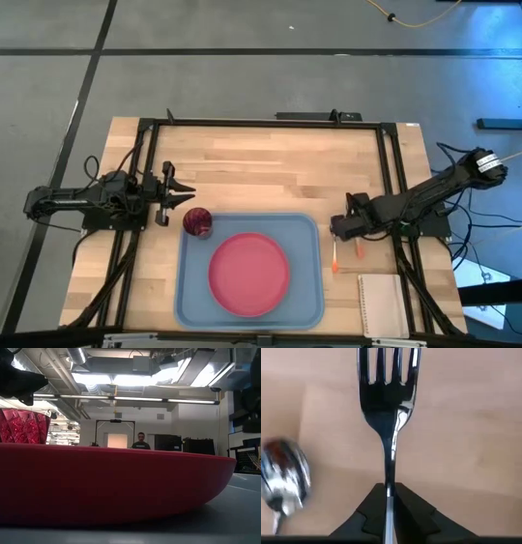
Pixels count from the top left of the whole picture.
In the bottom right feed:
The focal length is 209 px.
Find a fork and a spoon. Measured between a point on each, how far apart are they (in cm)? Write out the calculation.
Fork: pixel (387, 400), depth ≈ 9.4 cm
Spoon: pixel (282, 477), depth ≈ 11.4 cm
Difference in the image plane ≈ 6.7 cm
Depth difference = 11.4 - 9.4 = 2.0 cm
Straight-line distance = sqrt(difference in the image plane^2 + depth difference^2) = sqrt(6.7^2 + 2.0^2) = 7.0 cm
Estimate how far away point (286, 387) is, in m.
0.12
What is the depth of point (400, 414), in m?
0.10
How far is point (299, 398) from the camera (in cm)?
12.6
